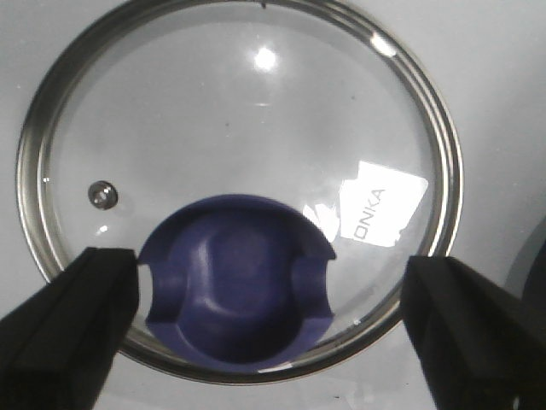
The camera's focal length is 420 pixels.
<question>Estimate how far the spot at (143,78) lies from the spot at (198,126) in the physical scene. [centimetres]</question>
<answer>About 2.7 cm</answer>
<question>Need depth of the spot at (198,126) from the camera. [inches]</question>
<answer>About 6.6 in</answer>
